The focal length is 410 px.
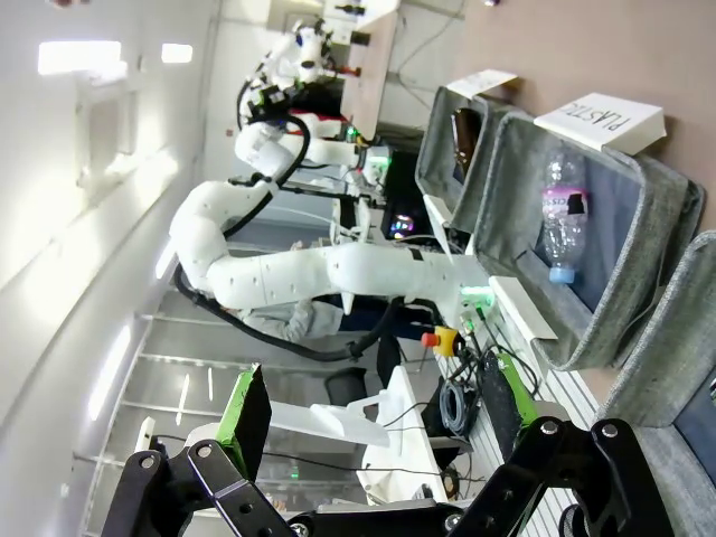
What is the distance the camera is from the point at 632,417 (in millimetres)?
277

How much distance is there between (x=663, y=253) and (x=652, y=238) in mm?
27

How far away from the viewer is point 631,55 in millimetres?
330

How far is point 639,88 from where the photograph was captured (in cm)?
32.8

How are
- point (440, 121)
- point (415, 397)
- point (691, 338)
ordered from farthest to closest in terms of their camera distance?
point (415, 397) → point (440, 121) → point (691, 338)

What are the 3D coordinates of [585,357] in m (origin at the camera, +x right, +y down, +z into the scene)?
(0.216, 0.071, 0.330)

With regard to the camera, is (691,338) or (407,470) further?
(407,470)

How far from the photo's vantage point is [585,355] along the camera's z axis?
328mm

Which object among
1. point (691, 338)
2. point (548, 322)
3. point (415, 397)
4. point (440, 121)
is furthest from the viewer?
point (415, 397)

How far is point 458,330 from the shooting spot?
91.8cm

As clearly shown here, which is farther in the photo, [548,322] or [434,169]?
[434,169]

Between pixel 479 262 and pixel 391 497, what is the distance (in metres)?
0.780

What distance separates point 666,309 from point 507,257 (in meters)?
0.317

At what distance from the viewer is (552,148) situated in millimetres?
454

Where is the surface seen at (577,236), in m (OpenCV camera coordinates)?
(0.263, -0.051, 0.422)

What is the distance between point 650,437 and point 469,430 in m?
0.650

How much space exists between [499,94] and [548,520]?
0.721 meters

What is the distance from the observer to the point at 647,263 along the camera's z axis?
0.926 feet

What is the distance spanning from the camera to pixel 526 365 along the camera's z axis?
668 millimetres

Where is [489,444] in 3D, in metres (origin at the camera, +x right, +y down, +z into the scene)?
(0.295, 0.350, 0.790)

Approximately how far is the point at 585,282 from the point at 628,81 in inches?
9.54

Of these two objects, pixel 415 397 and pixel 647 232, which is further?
pixel 415 397

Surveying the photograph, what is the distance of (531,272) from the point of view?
0.498 m
